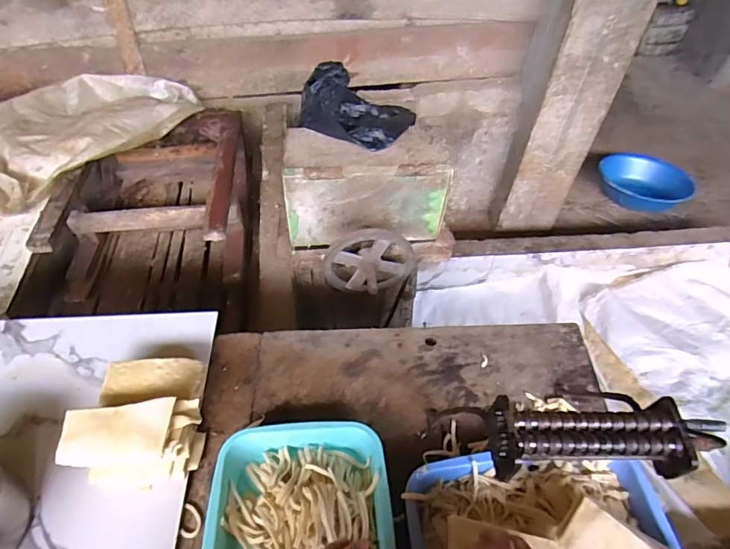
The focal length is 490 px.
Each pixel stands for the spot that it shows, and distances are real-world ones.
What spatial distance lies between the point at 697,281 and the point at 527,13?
3.803ft

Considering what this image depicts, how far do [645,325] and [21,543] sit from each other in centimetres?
184.2

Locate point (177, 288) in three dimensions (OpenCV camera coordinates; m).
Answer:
(-0.513, 0.038, 1.342)

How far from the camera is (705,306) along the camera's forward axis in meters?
1.81

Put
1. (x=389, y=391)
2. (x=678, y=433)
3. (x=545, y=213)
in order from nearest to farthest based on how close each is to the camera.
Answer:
(x=678, y=433) < (x=389, y=391) < (x=545, y=213)

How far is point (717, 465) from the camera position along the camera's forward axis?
4.948 feet

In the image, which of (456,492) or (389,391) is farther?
(389,391)

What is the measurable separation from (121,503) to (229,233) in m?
0.83

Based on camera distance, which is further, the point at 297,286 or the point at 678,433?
the point at 297,286

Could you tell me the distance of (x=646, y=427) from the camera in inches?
18.56

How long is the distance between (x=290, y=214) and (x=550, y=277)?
117.1 cm

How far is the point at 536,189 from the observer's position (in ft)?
6.29

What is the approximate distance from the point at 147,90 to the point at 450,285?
122.7cm

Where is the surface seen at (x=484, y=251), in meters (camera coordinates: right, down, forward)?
(0.449, -0.088, 1.842)

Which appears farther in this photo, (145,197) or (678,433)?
(145,197)

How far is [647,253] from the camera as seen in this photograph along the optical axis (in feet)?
6.15

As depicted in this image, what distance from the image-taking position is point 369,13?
1556mm

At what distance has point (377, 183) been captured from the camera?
40.21 inches

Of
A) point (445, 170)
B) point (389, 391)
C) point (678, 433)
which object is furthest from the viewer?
point (445, 170)

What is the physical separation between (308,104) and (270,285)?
0.41m

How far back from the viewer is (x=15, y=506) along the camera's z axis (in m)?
0.58

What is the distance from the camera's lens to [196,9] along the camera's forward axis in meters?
1.48

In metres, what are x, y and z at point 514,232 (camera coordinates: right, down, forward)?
(0.635, -0.179, 2.084)
